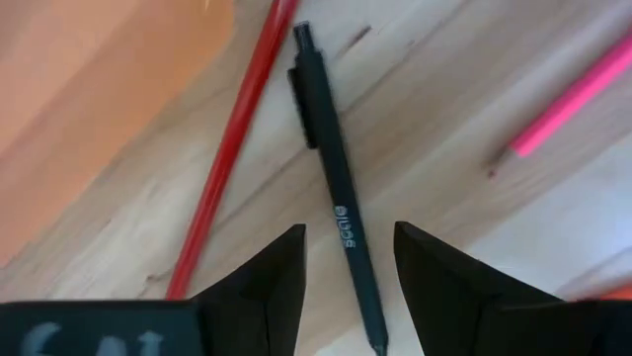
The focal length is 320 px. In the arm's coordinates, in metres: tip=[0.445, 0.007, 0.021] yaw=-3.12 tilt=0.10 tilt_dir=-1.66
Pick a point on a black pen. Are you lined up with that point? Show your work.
Black pen: at (339, 188)
Spot straight below the gripper: (344, 218)
Error right in the picture ≈ -0.002 m
Error up in the picture ≈ 0.012 m
Picture right, in the arm's axes = (cos(yaw), sin(yaw)) = (cos(-3.12), sin(-3.12)) = (-1.000, -0.022)
Picture up, in the arm's axes = (-sin(yaw), cos(yaw)) = (0.022, -1.000)
Move = error right × picture right + error up × picture up = -0.002 × (-1.000, -0.022) + 0.012 × (0.022, -1.000) = (0.002, -0.012) m
Target = tip + move = (0.445, 0.007) + (0.002, -0.012) = (0.447, -0.005) m
Length of the move = √(0.002² + (-0.012)²) = 0.012 m
Lined up (within 0.02 m)? 0.012 < 0.02, so yes
